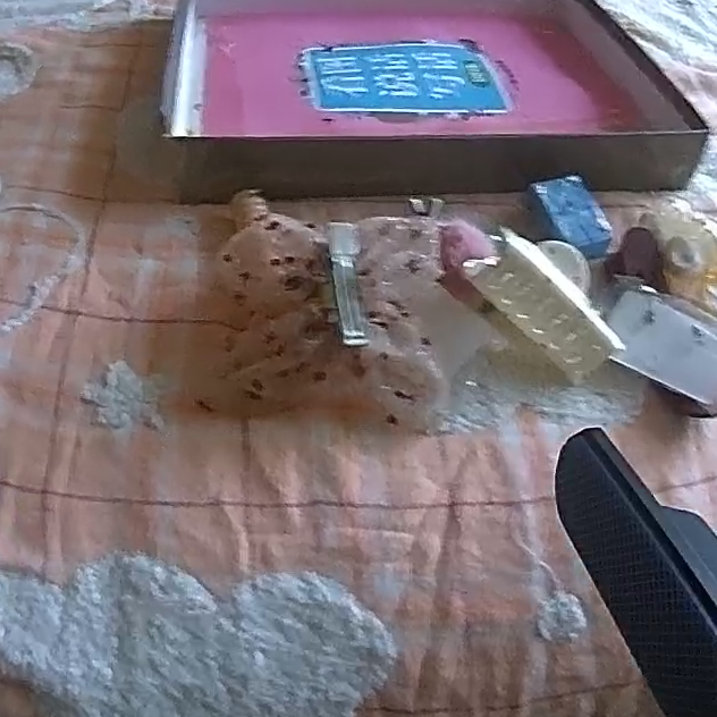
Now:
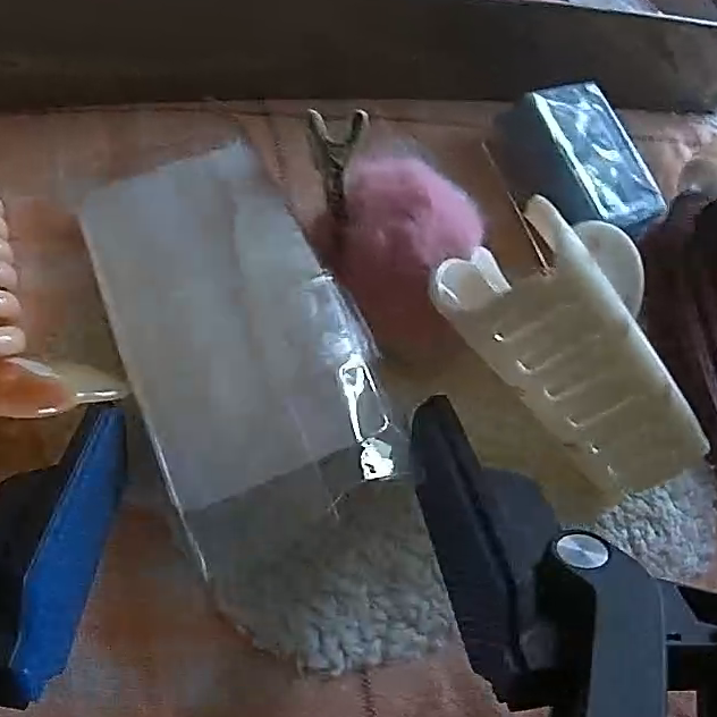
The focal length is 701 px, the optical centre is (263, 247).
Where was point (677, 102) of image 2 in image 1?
[656, 184]
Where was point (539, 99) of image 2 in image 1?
[538, 186]
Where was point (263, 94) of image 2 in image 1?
[401, 192]
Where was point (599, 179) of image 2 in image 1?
[571, 225]
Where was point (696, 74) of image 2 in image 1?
[657, 165]
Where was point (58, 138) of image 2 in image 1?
[302, 213]
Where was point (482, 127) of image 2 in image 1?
[516, 204]
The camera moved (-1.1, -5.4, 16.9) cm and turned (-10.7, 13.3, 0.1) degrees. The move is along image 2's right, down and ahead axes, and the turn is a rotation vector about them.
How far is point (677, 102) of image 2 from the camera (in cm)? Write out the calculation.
In image 1: (656, 184)
Lens distortion: too large to triangulate
Estimated depth: about 21.0 cm
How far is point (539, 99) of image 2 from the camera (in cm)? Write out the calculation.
In image 1: (538, 186)
Lens distortion: too large to triangulate
Estimated depth: about 16.4 cm
